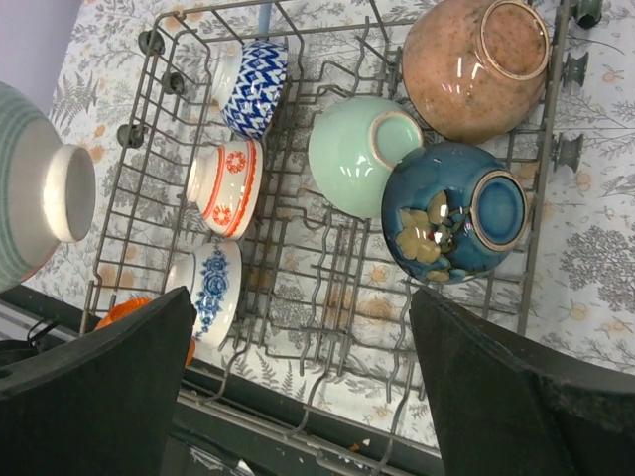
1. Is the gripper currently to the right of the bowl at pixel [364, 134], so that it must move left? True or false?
false
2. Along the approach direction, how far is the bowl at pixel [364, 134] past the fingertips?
about 22.5 centimeters
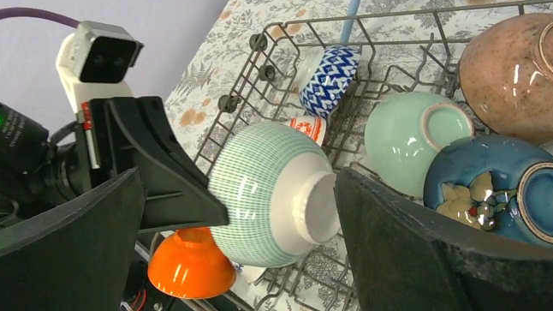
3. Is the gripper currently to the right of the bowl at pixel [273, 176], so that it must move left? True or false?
false
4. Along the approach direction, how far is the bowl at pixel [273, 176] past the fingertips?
about 4.8 centimeters
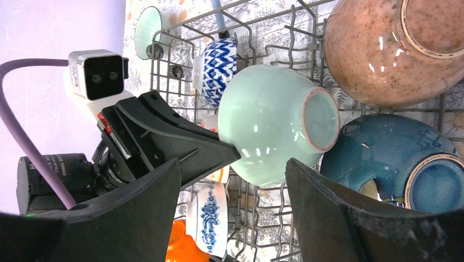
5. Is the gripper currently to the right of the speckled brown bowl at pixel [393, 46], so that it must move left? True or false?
false
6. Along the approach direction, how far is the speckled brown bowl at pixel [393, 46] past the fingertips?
about 8.5 centimeters
